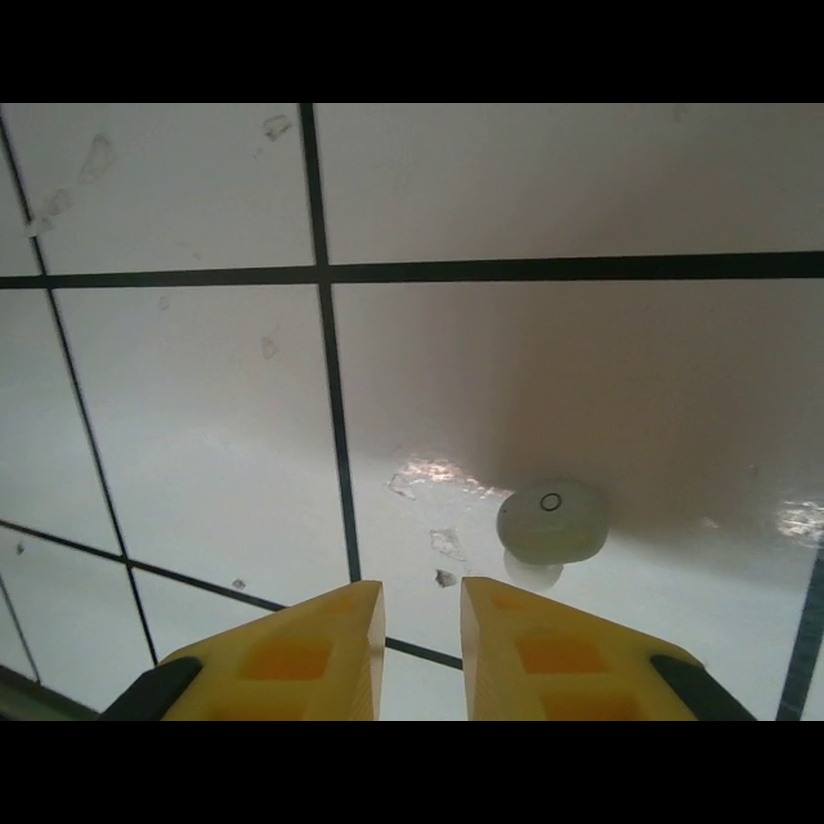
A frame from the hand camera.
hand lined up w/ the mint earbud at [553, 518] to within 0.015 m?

No.

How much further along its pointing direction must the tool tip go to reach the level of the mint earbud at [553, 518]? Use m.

0.010

